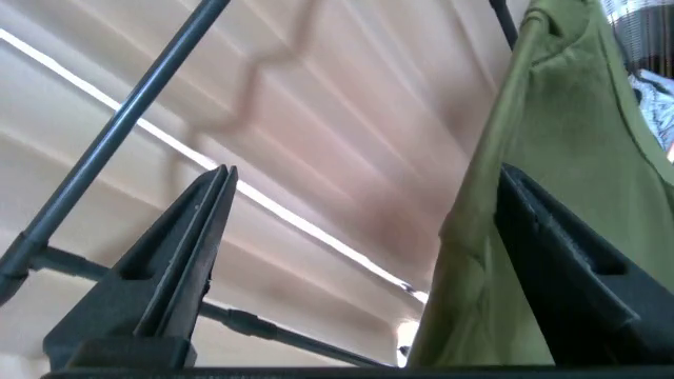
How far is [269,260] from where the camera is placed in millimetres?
740

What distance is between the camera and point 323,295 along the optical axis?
87.8cm

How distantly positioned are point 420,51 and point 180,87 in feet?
1.680

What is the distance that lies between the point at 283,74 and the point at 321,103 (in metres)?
0.101

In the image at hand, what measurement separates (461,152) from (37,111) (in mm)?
902

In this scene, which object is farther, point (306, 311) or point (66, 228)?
point (306, 311)

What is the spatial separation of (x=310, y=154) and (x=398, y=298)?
0.546m

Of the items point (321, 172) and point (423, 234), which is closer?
point (321, 172)

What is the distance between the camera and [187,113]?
531 mm

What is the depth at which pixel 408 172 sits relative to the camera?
2.904 ft

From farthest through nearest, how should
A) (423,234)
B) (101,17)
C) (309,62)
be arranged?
(423,234) > (309,62) > (101,17)

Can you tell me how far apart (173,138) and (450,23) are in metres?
0.645

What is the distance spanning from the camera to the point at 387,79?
29.13 inches

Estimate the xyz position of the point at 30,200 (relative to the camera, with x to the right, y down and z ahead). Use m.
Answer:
(-0.406, 0.016, 0.463)

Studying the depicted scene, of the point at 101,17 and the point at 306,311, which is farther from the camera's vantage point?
the point at 306,311

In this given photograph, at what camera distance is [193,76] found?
1.771ft

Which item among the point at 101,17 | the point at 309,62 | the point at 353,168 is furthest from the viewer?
the point at 353,168

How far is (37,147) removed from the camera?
18.39 inches

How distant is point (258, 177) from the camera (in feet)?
2.071

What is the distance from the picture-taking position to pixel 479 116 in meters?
0.957

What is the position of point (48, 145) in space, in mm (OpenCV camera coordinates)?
(-388, -58, 472)

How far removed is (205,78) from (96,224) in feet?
0.905

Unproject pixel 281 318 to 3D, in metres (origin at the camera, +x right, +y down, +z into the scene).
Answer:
(-0.116, 0.295, 0.784)
